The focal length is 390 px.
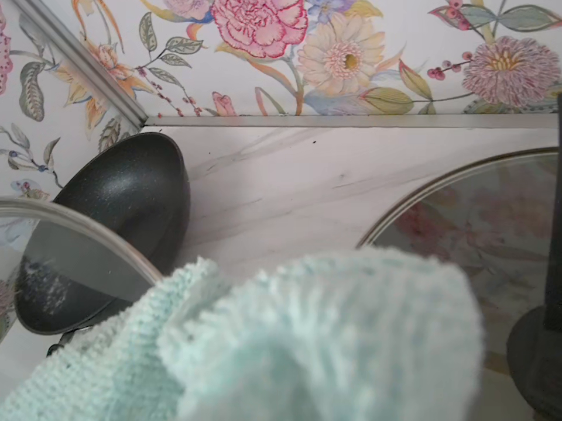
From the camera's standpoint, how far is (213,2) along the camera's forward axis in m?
0.522

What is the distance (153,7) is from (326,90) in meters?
0.290

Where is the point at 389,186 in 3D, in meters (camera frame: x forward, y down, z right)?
(0.464, -0.028, 0.125)

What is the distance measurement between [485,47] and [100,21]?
604 mm

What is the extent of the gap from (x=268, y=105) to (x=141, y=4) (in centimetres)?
24.5

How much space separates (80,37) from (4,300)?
0.487m

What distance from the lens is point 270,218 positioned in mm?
521

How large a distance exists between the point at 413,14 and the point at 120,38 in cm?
50.9

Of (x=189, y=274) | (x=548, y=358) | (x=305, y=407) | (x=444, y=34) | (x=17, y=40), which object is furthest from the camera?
(x=17, y=40)

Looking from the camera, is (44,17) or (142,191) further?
(44,17)

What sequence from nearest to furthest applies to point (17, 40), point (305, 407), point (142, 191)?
point (305, 407), point (142, 191), point (17, 40)

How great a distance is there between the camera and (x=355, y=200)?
475mm

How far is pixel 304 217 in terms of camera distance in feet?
1.633

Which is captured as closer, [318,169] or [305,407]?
[305,407]

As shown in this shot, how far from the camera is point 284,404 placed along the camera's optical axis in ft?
0.214

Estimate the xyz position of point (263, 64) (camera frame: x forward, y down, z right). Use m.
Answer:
(0.578, -0.208, -0.027)

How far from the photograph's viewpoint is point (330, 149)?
1.753 feet

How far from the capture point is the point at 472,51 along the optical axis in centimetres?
43.2

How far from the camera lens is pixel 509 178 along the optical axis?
31.9cm

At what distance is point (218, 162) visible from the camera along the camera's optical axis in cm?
63.4

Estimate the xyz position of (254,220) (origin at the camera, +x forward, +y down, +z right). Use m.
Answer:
(0.534, 0.010, -0.038)

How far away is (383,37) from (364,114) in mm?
125

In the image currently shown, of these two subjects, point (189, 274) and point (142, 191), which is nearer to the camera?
point (189, 274)
